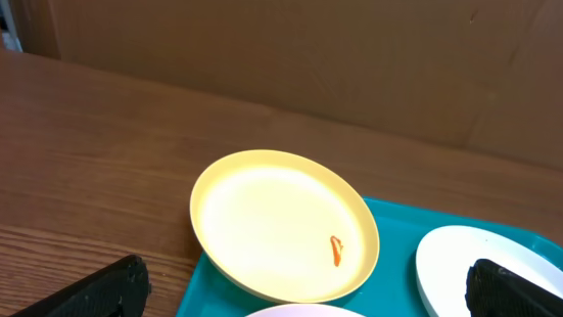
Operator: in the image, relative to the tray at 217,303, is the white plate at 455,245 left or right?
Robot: Right.
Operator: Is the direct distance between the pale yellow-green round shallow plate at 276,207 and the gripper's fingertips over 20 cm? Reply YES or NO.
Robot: YES.
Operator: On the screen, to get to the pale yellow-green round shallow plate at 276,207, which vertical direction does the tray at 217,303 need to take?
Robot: Up.
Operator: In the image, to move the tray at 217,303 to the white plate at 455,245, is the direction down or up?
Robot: Up.
